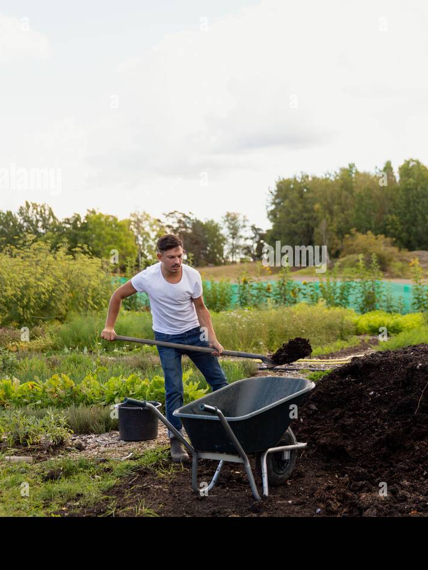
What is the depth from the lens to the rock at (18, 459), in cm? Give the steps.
Edges: (4, 458), (33, 459)
Physical size across the line of sight ≈ 19.8 cm
Size in pixels = sqrt((33 - 4)^2 + (459 - 458)^2) = 29 px
Focal length ≈ 710 px
Depth = focal length * physical size / size in pixels = 710 * 19.8 / 29 = 484.8 cm
